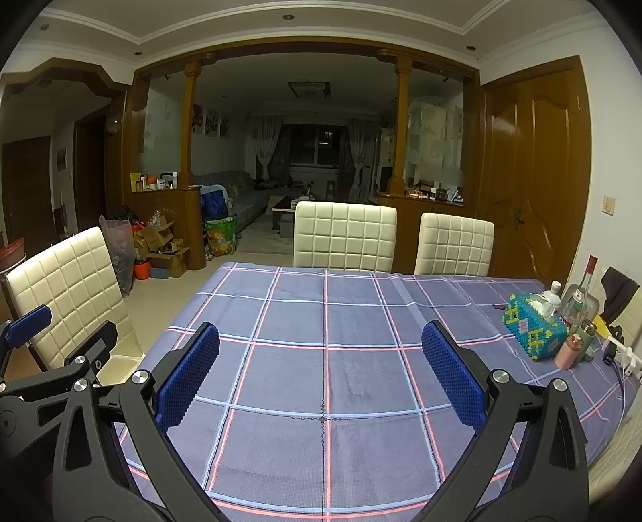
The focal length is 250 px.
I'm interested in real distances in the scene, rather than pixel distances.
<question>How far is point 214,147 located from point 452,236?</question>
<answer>4.501 meters</answer>
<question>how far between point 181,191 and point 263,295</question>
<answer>2.047 meters</answer>
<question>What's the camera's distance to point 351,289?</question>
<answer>0.714 meters</answer>
